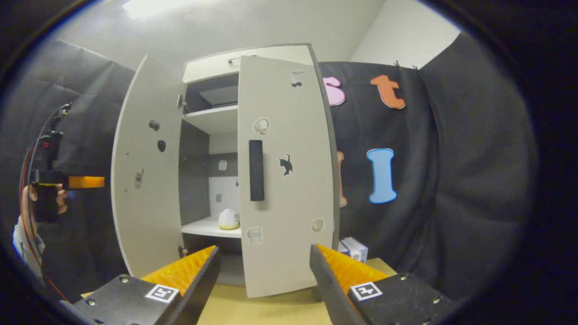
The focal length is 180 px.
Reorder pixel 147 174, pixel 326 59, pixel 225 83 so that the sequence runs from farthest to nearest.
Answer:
pixel 326 59 > pixel 225 83 > pixel 147 174

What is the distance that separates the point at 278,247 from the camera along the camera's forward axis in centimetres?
39.4

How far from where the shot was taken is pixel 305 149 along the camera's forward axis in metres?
0.469

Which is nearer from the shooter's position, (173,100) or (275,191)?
(275,191)

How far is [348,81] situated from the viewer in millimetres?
959

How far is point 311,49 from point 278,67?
24.8 centimetres

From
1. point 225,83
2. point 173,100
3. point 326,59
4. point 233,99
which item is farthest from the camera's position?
point 326,59

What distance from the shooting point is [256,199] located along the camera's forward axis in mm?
381

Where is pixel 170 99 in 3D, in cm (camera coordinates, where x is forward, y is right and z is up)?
(46.8, -38.7, 25.5)

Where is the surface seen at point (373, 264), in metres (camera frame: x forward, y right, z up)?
(0.752, 0.499, -0.614)

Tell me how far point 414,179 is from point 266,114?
0.898 meters

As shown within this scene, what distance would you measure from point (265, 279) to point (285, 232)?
157 mm

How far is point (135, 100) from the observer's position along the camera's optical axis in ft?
0.988

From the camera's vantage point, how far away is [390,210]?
83.7cm

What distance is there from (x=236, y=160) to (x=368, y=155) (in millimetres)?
682

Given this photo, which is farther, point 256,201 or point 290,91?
point 290,91

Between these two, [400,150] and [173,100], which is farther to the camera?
[400,150]

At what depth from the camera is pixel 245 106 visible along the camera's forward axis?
0.422 m

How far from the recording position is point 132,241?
252 mm

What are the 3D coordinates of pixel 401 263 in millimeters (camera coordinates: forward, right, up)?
(787, 755, -687)

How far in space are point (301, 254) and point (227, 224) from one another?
273 mm

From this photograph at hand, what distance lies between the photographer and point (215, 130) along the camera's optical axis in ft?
2.521

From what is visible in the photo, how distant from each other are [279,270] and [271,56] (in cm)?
81.0
